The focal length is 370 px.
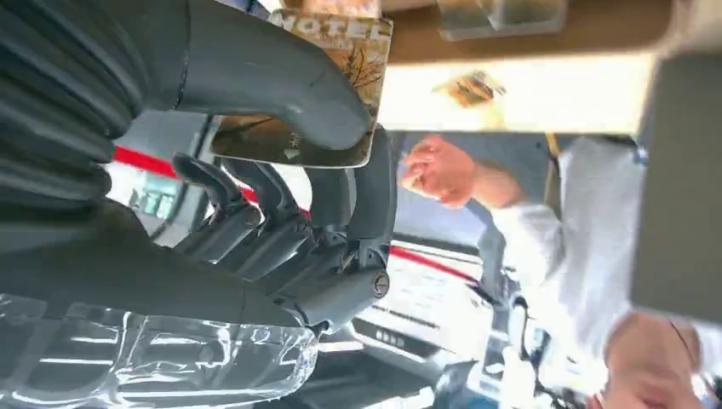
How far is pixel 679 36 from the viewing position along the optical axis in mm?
240

